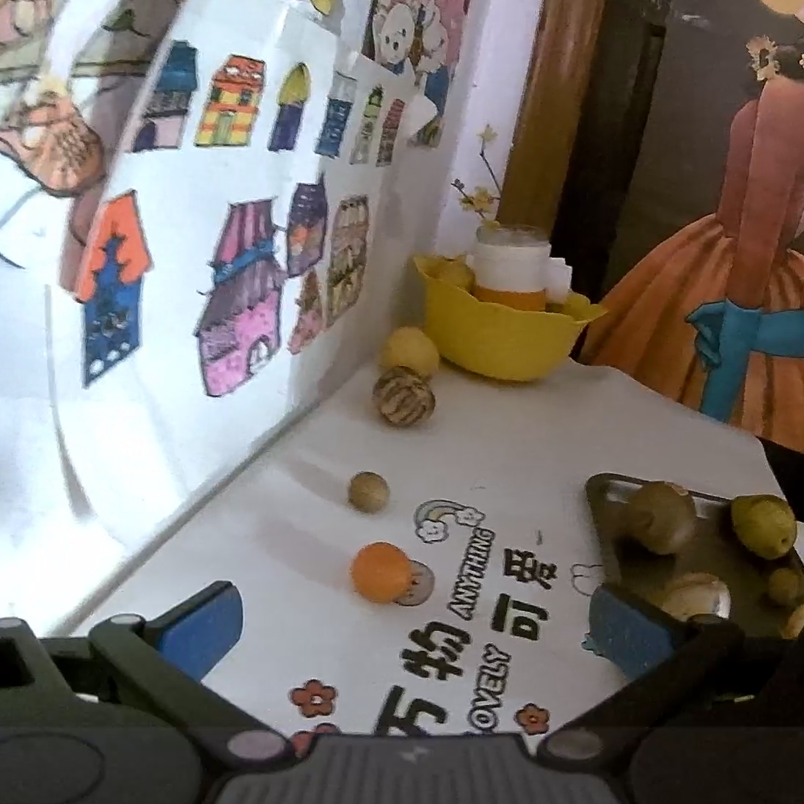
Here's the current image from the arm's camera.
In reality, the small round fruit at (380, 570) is 1.3 inches wide.
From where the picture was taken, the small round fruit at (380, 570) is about 11.3 inches away.
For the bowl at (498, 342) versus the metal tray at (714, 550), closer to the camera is the metal tray.
